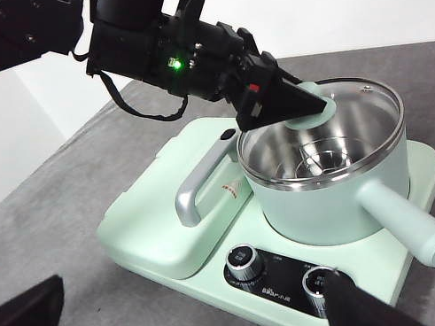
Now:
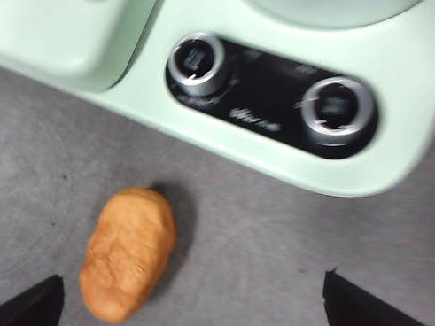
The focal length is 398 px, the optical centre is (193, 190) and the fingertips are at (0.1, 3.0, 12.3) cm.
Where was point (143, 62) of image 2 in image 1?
[212, 263]
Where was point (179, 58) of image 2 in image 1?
[231, 256]
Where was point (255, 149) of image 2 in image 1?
[276, 312]
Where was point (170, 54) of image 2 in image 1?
[227, 255]
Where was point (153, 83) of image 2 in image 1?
[216, 275]
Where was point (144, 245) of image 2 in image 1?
out of view
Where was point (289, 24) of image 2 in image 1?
[298, 243]
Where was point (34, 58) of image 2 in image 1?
[151, 256]
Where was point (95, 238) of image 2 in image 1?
out of view
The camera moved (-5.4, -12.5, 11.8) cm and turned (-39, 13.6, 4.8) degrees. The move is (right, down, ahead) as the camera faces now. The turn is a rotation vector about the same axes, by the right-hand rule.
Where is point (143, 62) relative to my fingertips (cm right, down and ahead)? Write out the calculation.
Same point in image 1: (212, 263)
Lens distortion: small
Without the rotation = (212, 263) rotated by (39, -13.6, -4.8) degrees = (103, -27)
Disparity in y = -27 - 62 = -89 px
Pixels from centre = -27 - 190 = -217 px
Depth = (focal length × move down - pixels from centre × move ahead) / disparity = (398 × (-12.5) - (-217) × 11.8) / (-89) = (-4975 - (-2560.6)) / (-89) = -2414.4 / (-89) = 27.1 cm
Right of the camera = (x - centre x) × depth / focal length = (143 - 193) × 27.1 / 398 = -3.4 cm
Down from the camera = (y - centre y) × depth / focal length = (62 - 190) × 27.1 / 398 = -8.7 cm
Offset = (right, down, depth) - fingertips = (-3.4, -8.7, 27.1) - (0.1, 3.0, 12.3) = (-3.5, -11.7, 14.8) cm
Between the fingers? no
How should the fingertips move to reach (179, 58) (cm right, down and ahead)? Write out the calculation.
Same point in image 1: (231, 256)
Lens distortion: small
Without the rotation = (231, 256) rotated by (39, -13.6, -4.8) degrees = (124, -37)
Disparity in y = -37 - 58 = -95 px
Pixels from centre = -37 - 190 = -227 px
Depth = (focal length × move down - pixels from centre × move ahead) / disparity = (398 × (-12.5) - (-227) × 11.8) / (-95) = (-4975 - (-2678.6)) / (-95) = -2296.4 / (-95) = 24.2 cm
Right of the camera = (x - centre x) × depth / focal length = (179 - 193) × 24.2 / 398 = -0.9 cm
Down from the camera = (y - centre y) × depth / focal length = (58 - 190) × 24.2 / 398 = -8.0 cm
Offset = (right, down, depth) - fingertips = (-0.9, -8.0, 24.2) - (0.1, 3.0, 12.3) = (-1.0, -11.0, 11.9) cm
Between the fingers? no
